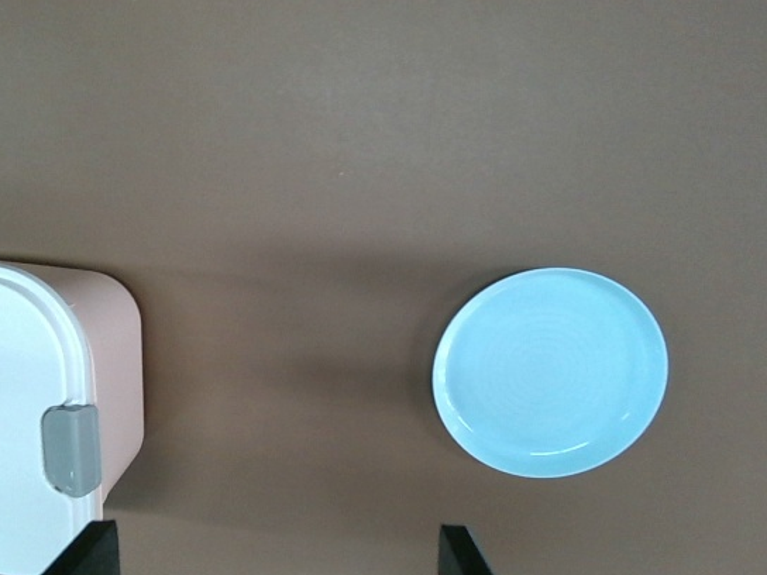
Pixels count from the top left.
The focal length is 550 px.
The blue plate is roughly 18.6cm across.
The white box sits 36.3cm from the camera.
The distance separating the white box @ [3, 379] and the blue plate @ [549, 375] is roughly 42.0cm.
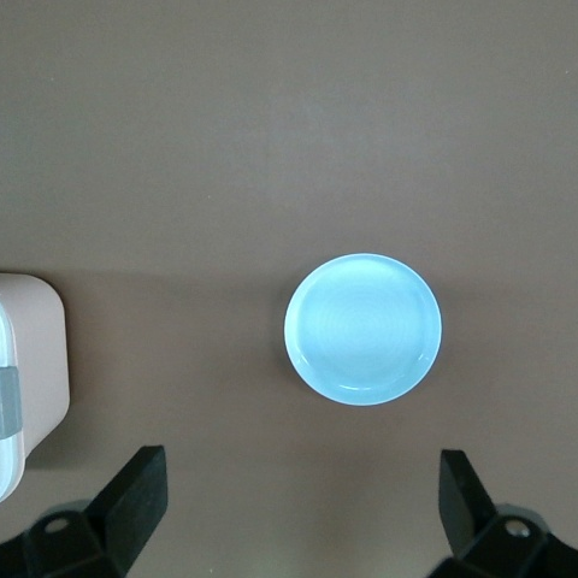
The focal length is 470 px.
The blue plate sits 56.4cm from the camera.
